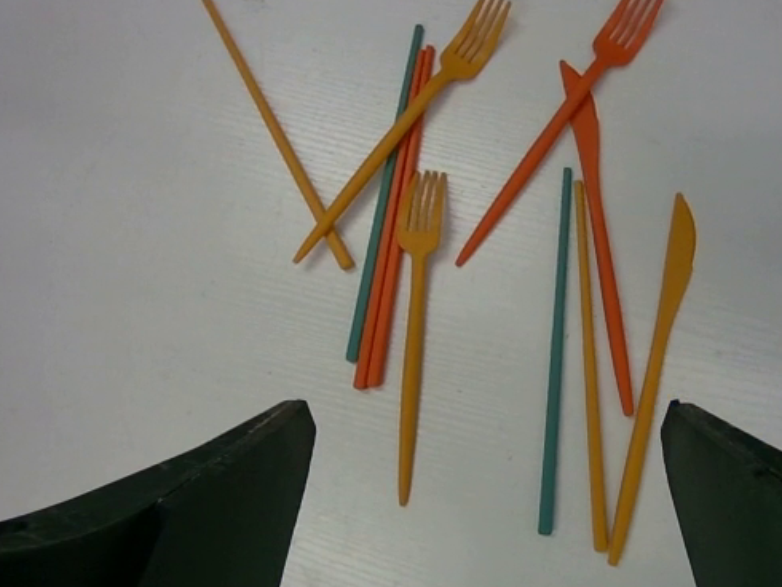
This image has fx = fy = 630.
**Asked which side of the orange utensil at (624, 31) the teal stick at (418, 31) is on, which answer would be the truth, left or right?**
Left.

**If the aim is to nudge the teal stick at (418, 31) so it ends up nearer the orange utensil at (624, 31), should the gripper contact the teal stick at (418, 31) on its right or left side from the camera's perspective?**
Left.

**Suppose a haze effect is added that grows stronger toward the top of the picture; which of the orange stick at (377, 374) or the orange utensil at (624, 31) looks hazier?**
The orange utensil.

